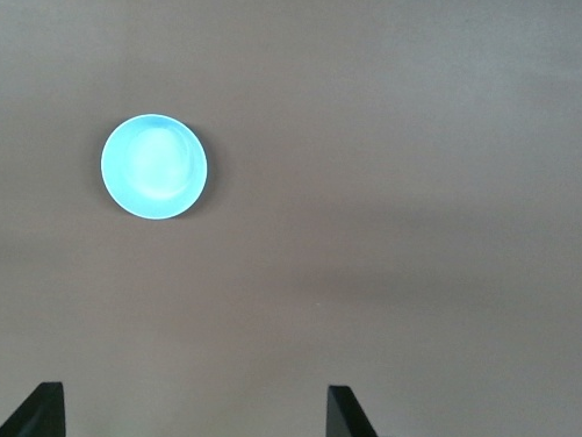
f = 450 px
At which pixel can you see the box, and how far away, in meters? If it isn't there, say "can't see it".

can't see it

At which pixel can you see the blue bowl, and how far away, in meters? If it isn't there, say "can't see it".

[153, 166], 0.552 meters

